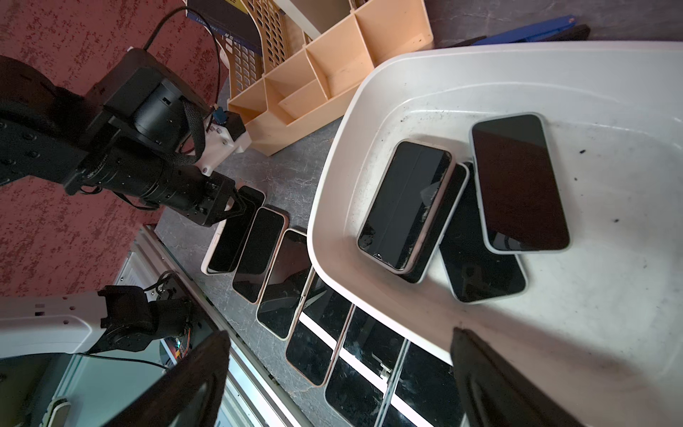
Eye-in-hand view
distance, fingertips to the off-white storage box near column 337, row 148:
0.250 metres
